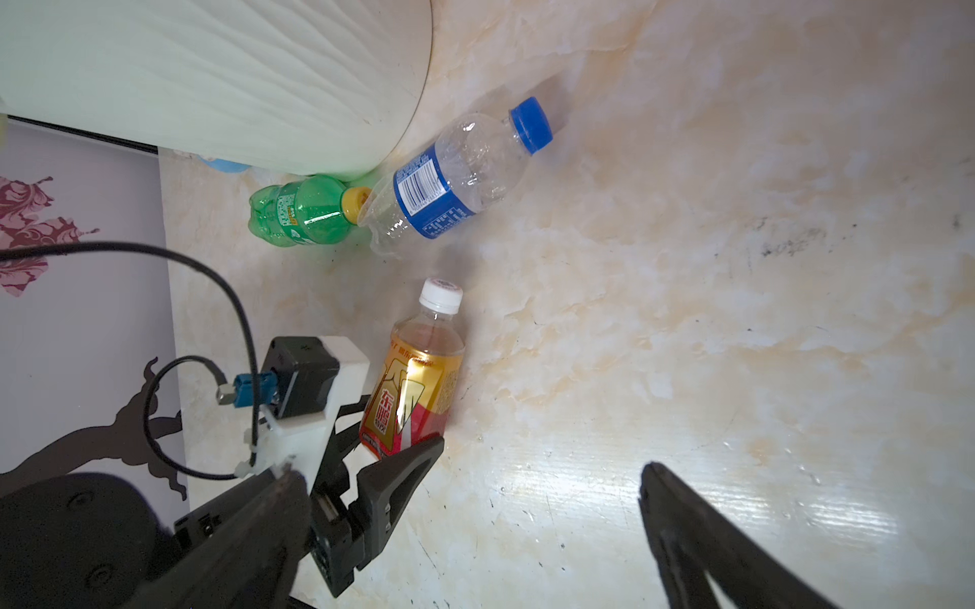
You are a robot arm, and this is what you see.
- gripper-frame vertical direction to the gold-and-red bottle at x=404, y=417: down
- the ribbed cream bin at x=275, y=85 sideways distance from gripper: left 12.4 cm
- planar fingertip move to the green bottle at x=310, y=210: left 14.5 cm, up 0.8 cm
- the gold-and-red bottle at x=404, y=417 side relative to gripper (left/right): left
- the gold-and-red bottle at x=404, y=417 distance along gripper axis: 12.1 cm
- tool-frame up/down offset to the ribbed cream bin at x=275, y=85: up 9.8 cm
